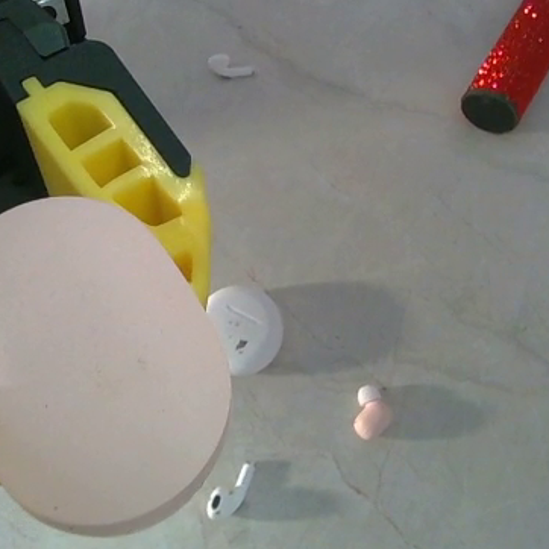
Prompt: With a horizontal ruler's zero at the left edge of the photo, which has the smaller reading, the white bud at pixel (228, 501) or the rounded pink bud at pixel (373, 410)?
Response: the white bud

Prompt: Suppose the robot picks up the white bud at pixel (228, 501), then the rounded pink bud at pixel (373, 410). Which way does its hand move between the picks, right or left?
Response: right

